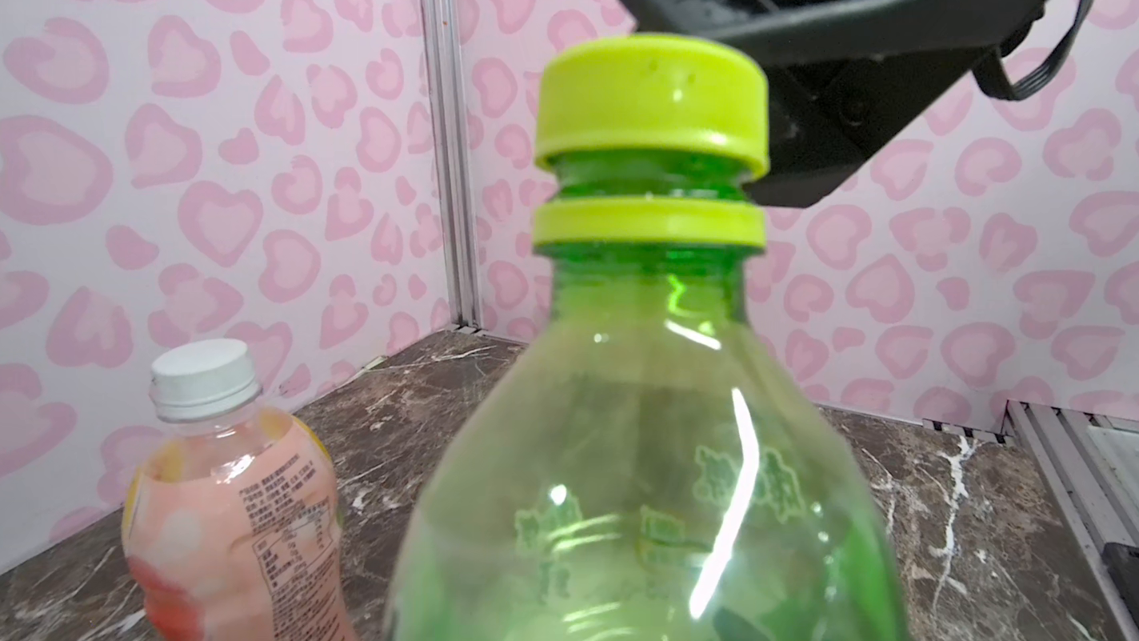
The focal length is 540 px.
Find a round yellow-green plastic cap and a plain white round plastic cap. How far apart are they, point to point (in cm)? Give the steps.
Round yellow-green plastic cap: at (673, 94), depth ~ 5.9 cm
Plain white round plastic cap: at (204, 374), depth ~ 19.6 cm
Gap in the image plane ~ 17.2 cm
Depth gap = 19.6 - 5.9 = 13.7 cm
Straight-line distance = sqrt(gap in the image plane**2 + depth gap**2) = sqrt(17.2**2 + 13.7**2) = 22.0 cm
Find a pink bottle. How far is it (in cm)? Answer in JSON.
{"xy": [230, 517], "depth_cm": 19.8}
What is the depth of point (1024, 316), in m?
0.580
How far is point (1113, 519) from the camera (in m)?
0.434
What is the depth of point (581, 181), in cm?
6.4
